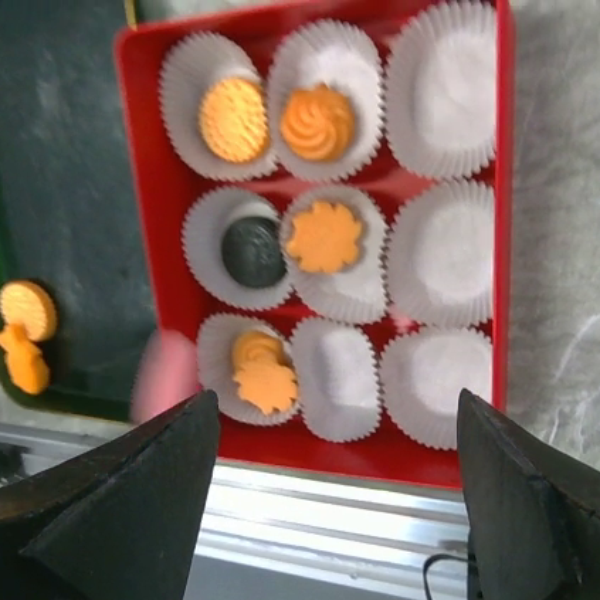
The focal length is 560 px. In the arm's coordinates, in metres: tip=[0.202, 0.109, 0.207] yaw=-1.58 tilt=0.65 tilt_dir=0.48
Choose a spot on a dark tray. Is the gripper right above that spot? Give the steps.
Dark tray: at (23, 78)
Spot straight below the gripper: (462, 272)
Offset right in the image ≈ -0.310 m
Offset up in the image ≈ 0.118 m
Image right, in the arm's axes = (cos(yaw), sin(yaw)) = (cos(-1.58), sin(-1.58)) = (-0.009, -1.000)
Image up, in the arm's axes = (-sin(yaw), cos(yaw)) = (1.000, -0.009)
Move = offset right × image right + offset up × image up = -0.310 × (-0.009, -1.000) + 0.118 × (1.000, -0.009) = (0.121, 0.309) m
Goal = tip + move = (0.202, 0.109) + (0.121, 0.309) = (0.323, 0.418) m
Length of the move = √(0.121² + 0.309²) = 0.332 m
Lined up (within 0.02 m)? 0.332 ≥ 0.02, so no
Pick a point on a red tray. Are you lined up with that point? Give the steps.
Red tray: at (168, 185)
Spot straight below the gripper: (462, 272)
Offset right in the image ≈ -0.170 m
Offset up in the image ≈ 0.049 m
Image right, in the arm's axes = (cos(yaw), sin(yaw)) = (cos(-1.58), sin(-1.58)) = (-0.009, -1.000)
Image up, in the arm's axes = (-sin(yaw), cos(yaw)) = (1.000, -0.009)
Move = offset right × image right + offset up × image up = -0.170 × (-0.009, -1.000) + 0.049 × (1.000, -0.009) = (0.051, 0.170) m
Goal = tip + move = (0.202, 0.109) + (0.051, 0.170) = (0.253, 0.279) m
Length of the move = √(0.051² + 0.170²) = 0.177 m
Lined up (within 0.02 m)? 0.177 ≥ 0.02, so no
